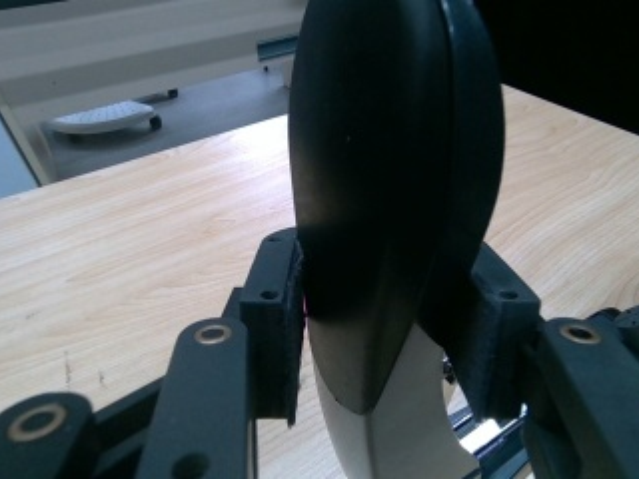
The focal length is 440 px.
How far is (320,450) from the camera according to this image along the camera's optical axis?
0.259 metres

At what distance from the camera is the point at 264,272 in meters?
0.086

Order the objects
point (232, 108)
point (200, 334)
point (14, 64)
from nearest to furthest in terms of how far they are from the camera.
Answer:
point (200, 334) → point (14, 64) → point (232, 108)

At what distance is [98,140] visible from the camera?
182.6 centimetres

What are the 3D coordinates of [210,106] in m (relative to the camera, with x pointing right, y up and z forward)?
(-0.511, 0.625, 2.042)

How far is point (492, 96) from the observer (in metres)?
0.066

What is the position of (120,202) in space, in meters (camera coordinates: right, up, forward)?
(-0.213, 0.040, 0.466)

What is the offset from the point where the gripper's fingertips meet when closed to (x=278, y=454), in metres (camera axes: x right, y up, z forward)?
(-0.035, -0.121, 0.145)

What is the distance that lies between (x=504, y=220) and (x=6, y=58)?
1351 mm

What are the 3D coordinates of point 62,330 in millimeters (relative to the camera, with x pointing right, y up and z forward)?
(-200, -71, 338)

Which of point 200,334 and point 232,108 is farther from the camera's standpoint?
point 232,108

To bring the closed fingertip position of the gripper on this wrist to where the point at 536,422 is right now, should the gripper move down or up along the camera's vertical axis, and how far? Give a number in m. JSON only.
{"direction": "down", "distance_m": 0.023}

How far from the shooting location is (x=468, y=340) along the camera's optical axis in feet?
0.270

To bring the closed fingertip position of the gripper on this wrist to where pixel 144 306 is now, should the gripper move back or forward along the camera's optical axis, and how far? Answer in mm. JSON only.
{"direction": "forward", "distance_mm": 239}

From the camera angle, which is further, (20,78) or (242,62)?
(242,62)

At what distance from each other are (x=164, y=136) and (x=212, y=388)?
193.2 centimetres

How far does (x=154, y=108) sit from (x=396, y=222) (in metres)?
2.206

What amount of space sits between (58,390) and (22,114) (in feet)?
4.148

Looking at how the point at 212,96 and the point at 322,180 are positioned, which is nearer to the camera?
the point at 322,180

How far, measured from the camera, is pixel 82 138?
1836mm

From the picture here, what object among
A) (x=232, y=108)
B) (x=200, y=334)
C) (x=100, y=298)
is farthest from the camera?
(x=232, y=108)

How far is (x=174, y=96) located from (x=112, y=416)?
7.523 ft

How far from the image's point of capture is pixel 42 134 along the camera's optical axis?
178.7 centimetres

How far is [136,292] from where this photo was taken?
14.35 inches

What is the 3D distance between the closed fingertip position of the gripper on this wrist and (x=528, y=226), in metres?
0.347

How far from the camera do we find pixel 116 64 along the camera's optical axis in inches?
52.67

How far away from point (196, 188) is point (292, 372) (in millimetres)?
427
